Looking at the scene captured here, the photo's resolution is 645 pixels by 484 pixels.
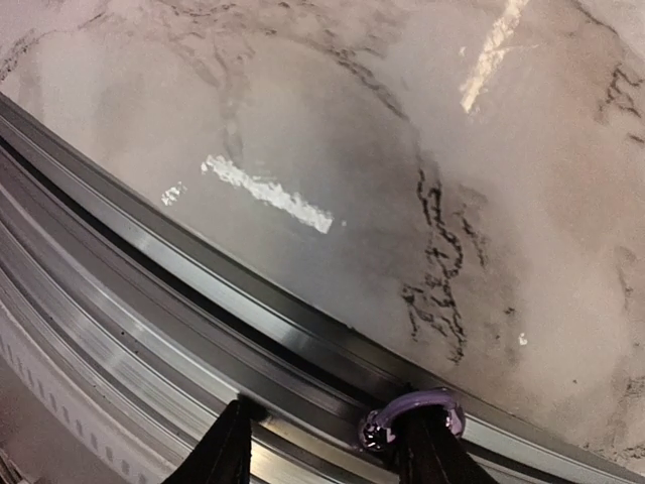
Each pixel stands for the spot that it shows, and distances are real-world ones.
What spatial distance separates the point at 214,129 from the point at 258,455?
0.10m

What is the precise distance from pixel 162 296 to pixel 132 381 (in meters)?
0.04

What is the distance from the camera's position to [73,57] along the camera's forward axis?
7.9 cm

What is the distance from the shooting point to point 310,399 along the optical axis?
91 millimetres

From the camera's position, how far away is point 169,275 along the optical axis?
9.4 cm

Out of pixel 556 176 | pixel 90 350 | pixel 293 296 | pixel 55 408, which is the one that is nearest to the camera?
pixel 556 176

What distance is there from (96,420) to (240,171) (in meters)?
0.14

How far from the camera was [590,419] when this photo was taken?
6.4 cm

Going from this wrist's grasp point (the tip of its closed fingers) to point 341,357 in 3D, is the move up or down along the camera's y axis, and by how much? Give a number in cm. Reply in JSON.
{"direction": "up", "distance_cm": 2.1}

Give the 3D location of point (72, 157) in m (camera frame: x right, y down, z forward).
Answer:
(-0.079, -0.027, 0.092)

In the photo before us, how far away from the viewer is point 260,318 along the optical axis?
8.9 centimetres

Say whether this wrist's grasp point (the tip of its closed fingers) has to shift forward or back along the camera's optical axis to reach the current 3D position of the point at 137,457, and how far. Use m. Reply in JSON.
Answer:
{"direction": "forward", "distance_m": 0.029}

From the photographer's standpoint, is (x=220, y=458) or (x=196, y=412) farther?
(x=196, y=412)

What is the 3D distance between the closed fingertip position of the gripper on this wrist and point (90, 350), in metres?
0.09

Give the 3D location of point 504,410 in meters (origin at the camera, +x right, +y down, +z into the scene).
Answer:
(0.047, 0.042, 0.070)

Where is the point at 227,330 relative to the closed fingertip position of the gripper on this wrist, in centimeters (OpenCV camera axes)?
(-2.6, -2.6, 0.0)

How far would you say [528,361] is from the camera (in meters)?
0.07

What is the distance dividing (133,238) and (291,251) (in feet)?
0.17

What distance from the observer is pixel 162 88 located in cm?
7.3

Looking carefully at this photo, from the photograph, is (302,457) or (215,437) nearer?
(215,437)

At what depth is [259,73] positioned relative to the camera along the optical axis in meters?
0.07

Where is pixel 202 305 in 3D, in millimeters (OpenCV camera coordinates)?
(-32, 18, 94)

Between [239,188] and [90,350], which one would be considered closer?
[239,188]

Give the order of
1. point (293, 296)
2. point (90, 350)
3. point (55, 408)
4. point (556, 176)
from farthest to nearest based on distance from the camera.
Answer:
point (55, 408)
point (90, 350)
point (293, 296)
point (556, 176)

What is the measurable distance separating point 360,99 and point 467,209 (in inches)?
1.14

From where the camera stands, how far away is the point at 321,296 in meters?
0.07

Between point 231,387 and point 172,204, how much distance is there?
2.11 inches
